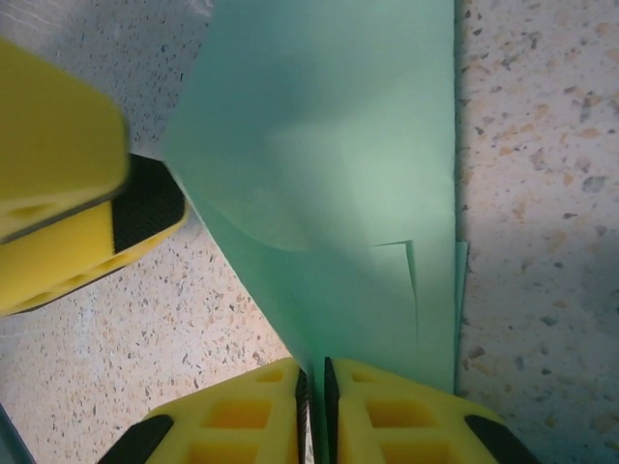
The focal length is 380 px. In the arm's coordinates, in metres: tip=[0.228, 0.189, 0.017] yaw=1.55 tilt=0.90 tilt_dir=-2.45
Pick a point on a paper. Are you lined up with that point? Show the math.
Paper: pixel (338, 145)
Spot straight below the gripper: (344, 369)
Offset right in the picture ≈ 0.003 m
Offset up in the picture ≈ 0.062 m
Picture right, in the arm's axes = (cos(yaw), sin(yaw)) = (cos(1.55), sin(1.55)) = (0.021, 1.000)
Picture up, in the arm's axes = (-sin(yaw), cos(yaw)) = (-1.000, 0.021)
Move = offset right × picture right + offset up × picture up = 0.003 × (0.021, 1.000) + 0.062 × (-1.000, 0.021) = (-0.062, 0.004) m
New position = tip + move = (0.228, 0.189) + (-0.062, 0.004) = (0.166, 0.193) m
Length of the move = √((-0.062)² + 0.004²) = 0.062 m
Lined up (within 0.02 m)? 0.062 ≥ 0.02, so no
